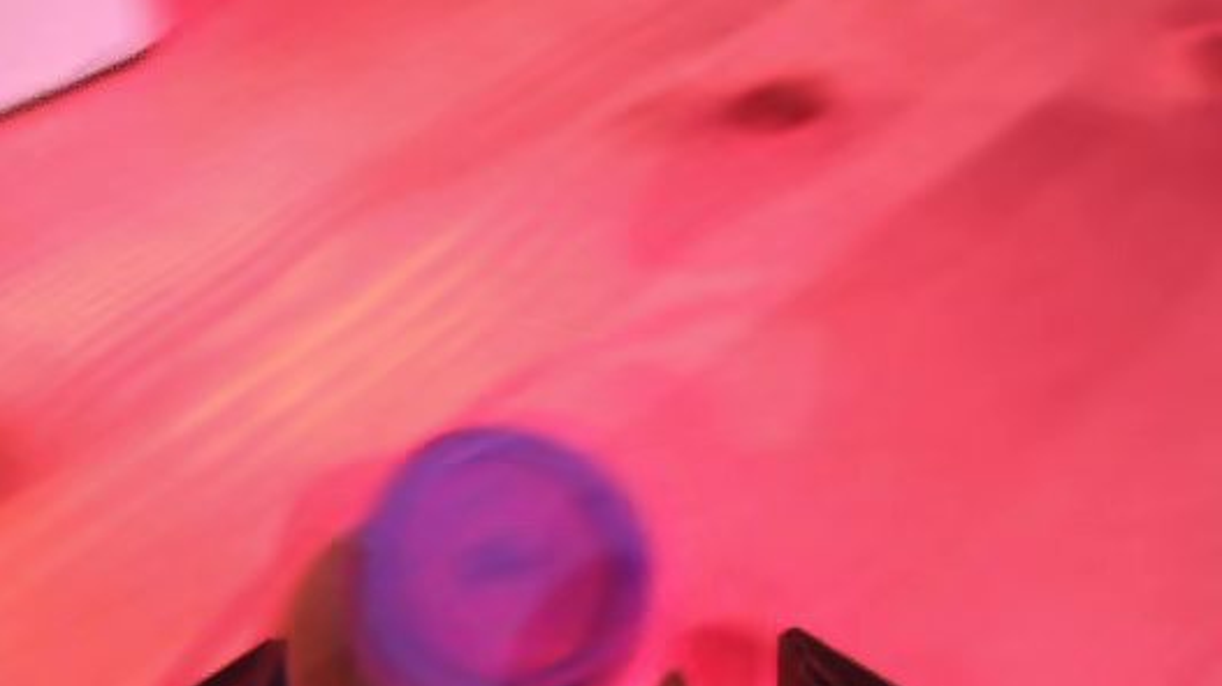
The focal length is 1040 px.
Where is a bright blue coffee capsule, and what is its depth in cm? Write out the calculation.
Position in the image: (504, 543)
Endpoints: (364, 575), (646, 597)
Size in the image = √((646 − 364)² + (597 − 575)²) = 283 px
True size ≈ 3.1 cm
Distance from the camera = focal length × true size / size in the image = 1040 × 3.1 / 283 = 11.4 cm
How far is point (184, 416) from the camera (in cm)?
15.9
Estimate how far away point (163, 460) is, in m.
0.156
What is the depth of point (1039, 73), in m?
0.210
